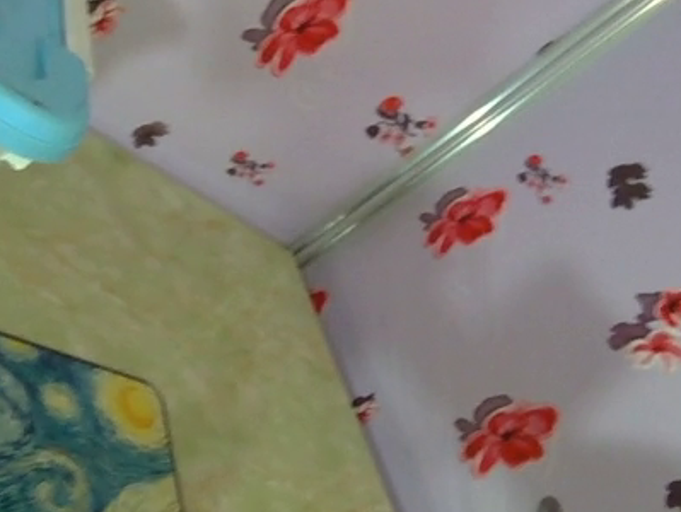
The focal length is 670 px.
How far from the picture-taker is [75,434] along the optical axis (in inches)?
11.84

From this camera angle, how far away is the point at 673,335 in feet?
2.310

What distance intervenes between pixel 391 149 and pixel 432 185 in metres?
0.074

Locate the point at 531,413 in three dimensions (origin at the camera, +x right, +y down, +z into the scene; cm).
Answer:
(21.1, 17.6, 74.7)

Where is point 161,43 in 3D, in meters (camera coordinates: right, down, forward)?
(-0.174, -0.205, 0.652)

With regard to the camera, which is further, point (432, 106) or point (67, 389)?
point (432, 106)

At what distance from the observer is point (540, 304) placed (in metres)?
0.786

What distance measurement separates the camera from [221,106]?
2.414 feet

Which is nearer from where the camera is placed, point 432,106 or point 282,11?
point 282,11

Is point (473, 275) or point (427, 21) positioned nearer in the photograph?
point (427, 21)

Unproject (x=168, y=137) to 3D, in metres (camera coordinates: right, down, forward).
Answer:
(-0.191, -0.130, 0.739)

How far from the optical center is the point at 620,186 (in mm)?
784

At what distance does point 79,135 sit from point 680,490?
0.637 metres

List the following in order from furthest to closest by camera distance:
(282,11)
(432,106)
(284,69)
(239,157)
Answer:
(432,106) → (239,157) → (284,69) → (282,11)

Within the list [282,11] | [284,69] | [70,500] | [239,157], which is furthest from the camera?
[239,157]

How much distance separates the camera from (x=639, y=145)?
78.9cm

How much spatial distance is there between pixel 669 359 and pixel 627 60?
0.359 m

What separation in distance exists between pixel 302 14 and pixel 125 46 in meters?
0.180

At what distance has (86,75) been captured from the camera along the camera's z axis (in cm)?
30.7

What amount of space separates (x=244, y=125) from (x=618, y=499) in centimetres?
56.1

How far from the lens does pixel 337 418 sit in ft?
2.424

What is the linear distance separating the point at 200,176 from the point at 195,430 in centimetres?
37.0

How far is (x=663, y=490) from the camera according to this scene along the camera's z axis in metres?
0.658
